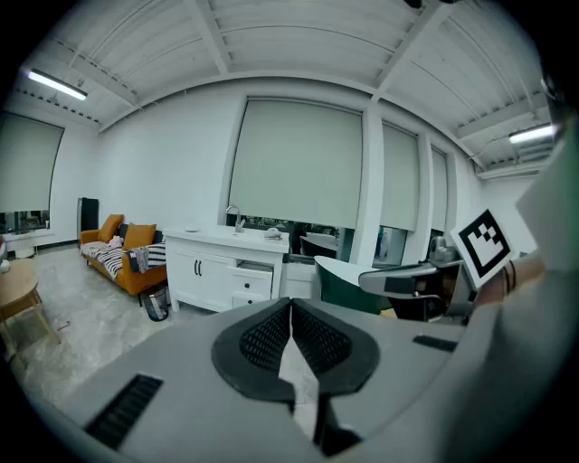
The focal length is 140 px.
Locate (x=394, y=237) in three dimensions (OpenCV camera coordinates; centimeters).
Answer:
(166.7, 8.7, 183.9)

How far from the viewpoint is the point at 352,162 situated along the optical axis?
4.953 ft

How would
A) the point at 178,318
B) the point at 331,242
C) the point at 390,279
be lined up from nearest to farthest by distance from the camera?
the point at 390,279 < the point at 178,318 < the point at 331,242

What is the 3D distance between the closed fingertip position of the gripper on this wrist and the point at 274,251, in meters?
0.793

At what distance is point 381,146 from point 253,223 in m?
1.876

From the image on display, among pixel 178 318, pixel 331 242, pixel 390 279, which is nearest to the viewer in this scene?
pixel 390 279

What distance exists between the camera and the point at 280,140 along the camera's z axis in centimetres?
148.4

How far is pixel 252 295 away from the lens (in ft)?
2.760

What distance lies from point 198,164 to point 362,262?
2.222 meters

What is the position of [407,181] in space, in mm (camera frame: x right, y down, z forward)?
(1683, -720, 1516)

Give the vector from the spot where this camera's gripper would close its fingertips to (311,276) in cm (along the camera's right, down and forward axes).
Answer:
(24.2, 43.8, 134.5)

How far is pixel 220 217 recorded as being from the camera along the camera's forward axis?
143.6cm

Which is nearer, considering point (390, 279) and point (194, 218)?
point (390, 279)

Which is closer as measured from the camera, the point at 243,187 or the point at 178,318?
the point at 178,318

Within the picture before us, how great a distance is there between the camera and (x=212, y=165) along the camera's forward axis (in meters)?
1.328

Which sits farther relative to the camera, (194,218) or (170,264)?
(194,218)

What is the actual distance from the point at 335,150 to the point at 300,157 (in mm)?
448

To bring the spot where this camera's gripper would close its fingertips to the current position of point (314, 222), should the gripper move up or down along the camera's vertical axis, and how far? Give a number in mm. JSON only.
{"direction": "up", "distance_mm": 158}

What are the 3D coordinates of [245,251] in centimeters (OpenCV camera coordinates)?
(-30.5, 14.1, 93.0)

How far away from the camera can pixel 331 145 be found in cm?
149.0

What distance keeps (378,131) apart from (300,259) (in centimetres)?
197.6

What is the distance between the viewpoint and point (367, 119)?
4.328 feet

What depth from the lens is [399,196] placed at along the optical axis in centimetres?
153.5

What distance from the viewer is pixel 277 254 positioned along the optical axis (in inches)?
36.74

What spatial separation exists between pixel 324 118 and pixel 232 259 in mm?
1971

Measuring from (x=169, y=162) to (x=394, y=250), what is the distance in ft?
11.422

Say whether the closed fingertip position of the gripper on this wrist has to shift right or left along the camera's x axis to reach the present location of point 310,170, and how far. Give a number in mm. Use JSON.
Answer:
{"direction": "right", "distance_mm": 248}
